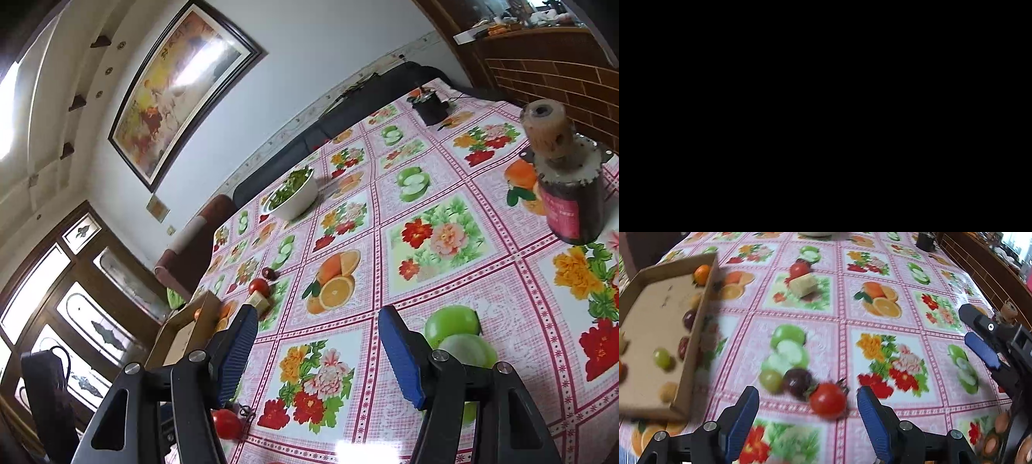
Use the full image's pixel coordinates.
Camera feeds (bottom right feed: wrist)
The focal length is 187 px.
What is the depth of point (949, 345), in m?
0.220
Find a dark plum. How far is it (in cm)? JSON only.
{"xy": [797, 382], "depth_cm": 15.8}
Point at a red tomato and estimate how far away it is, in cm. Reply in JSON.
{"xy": [828, 400], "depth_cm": 14.3}
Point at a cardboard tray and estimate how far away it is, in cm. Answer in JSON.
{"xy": [648, 320], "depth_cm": 21.6}
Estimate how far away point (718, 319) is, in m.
0.233
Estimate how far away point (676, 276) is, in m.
0.297
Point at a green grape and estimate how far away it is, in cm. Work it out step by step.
Location: (771, 380)
Edge pixels: (770, 368), (770, 394)
Span in pixels = 394 - 368 = 26 px
True span: about 2.4 cm
Distance = focal length * true span / span in pixels = 187 * 2.4 / 26 = 17.3 cm
